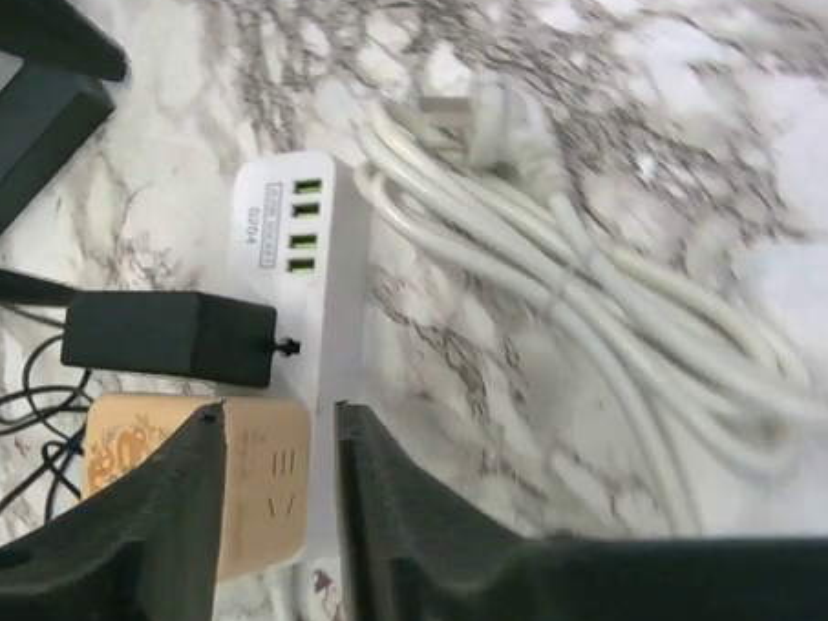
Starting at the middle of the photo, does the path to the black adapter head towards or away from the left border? towards
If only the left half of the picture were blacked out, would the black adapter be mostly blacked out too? yes
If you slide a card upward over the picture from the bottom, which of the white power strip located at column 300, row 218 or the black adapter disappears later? the white power strip
